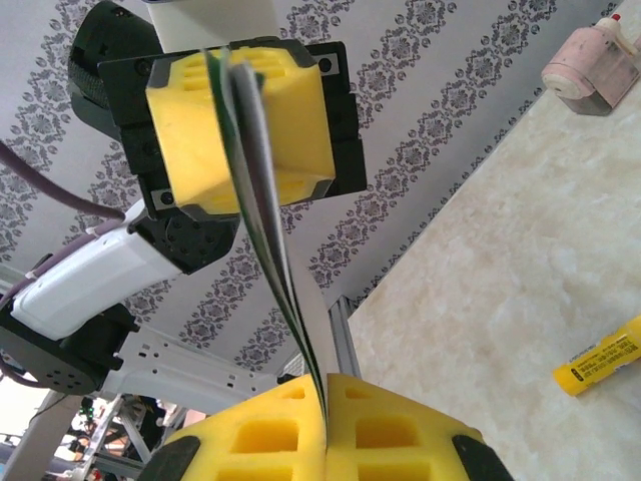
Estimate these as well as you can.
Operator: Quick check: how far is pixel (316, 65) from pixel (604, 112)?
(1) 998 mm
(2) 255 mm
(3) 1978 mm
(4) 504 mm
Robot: 4
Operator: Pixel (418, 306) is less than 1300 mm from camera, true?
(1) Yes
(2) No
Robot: 1
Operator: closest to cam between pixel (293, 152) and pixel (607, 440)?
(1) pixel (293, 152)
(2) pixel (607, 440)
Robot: 1
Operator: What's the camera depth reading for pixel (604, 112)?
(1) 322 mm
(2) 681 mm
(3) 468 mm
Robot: 3
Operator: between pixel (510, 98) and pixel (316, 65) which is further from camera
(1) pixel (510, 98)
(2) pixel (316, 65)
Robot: 1
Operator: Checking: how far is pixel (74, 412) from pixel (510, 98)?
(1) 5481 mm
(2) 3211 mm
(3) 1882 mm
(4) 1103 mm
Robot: 4
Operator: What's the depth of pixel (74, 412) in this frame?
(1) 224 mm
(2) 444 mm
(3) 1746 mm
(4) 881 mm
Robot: 4
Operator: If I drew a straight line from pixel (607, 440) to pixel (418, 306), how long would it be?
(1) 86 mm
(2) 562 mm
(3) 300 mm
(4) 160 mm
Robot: 3
